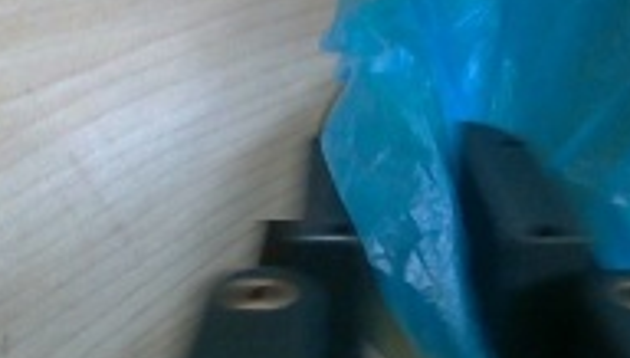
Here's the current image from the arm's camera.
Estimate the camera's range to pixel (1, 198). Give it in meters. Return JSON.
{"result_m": 0.178}

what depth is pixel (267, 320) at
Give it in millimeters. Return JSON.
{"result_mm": 69}

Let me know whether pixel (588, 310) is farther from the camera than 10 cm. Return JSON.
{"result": false}

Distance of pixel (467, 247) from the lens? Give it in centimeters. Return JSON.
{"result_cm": 9.1}

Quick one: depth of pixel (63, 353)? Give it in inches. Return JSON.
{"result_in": 6.6}

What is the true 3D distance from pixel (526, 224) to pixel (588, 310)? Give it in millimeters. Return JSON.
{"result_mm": 15}

